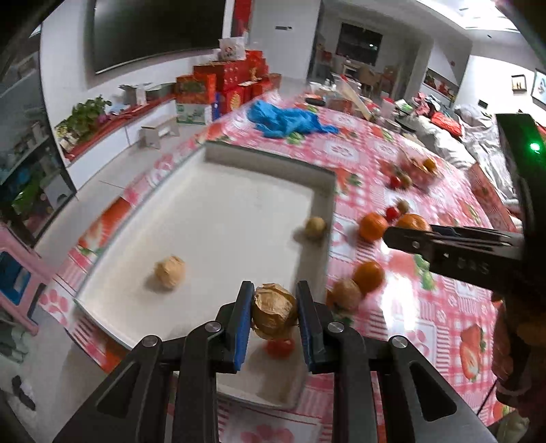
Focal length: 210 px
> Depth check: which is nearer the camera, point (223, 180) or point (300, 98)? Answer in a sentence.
That's point (223, 180).
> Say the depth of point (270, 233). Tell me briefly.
About 237 mm.
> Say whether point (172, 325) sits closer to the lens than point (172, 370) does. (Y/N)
N.
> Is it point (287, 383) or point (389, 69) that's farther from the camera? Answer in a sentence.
Point (389, 69), it's more distant.
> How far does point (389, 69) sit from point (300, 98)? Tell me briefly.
Looks like 5079 mm.
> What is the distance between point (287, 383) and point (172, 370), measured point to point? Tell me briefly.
approx 117 mm
